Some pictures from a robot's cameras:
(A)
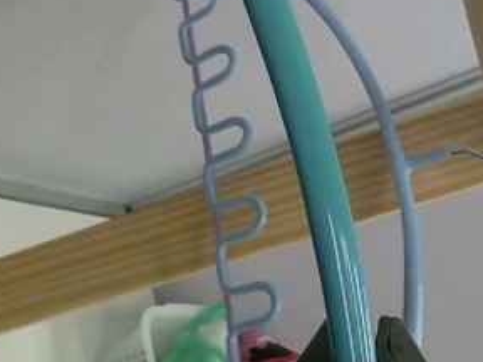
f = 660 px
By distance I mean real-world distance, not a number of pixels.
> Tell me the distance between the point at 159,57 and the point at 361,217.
Estimated: 374mm.
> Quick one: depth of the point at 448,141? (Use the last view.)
The point at 448,141 sits about 330mm away.
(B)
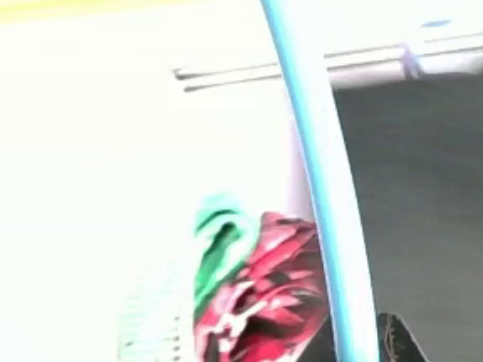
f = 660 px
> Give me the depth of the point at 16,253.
Roughly 630mm from the viewpoint.
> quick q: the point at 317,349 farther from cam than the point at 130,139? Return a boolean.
False
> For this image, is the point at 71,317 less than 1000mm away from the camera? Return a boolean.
True
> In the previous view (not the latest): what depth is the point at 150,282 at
406mm or so.
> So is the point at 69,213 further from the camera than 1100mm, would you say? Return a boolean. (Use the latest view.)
False
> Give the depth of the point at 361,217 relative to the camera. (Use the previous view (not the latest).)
Estimated at 355mm.
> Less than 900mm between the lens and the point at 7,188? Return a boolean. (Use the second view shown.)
True
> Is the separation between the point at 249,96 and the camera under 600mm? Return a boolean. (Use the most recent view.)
False
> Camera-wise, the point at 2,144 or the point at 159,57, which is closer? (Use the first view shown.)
The closer one is the point at 159,57.
